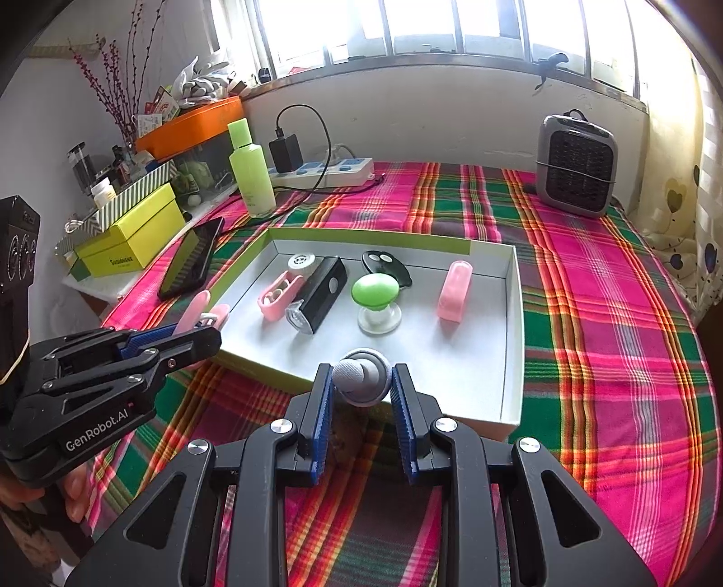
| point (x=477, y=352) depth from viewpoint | 17.6 cm. |
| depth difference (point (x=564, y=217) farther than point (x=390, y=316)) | 7.6 cm. |
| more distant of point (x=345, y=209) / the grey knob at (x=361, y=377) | Point (x=345, y=209). |
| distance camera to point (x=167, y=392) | 19.1 cm. |
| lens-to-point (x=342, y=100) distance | 48.2 cm. |
